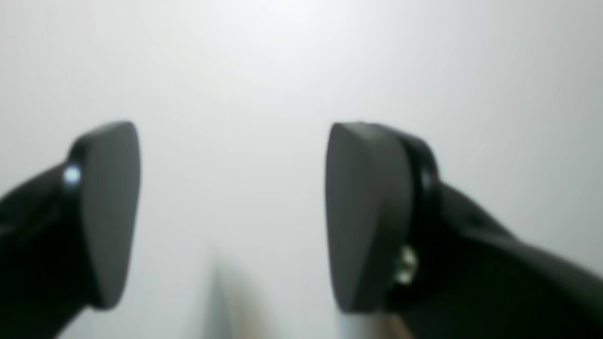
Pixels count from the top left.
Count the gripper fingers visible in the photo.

There are two gripper fingers.

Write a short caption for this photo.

Two dark gripper fingers sit open over a plain white surface.

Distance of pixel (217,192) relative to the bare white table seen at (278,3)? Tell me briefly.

roughly 86 mm

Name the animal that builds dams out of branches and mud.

The beaver

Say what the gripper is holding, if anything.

Nothing

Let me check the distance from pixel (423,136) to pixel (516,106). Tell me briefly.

Somewhere around 34 mm.

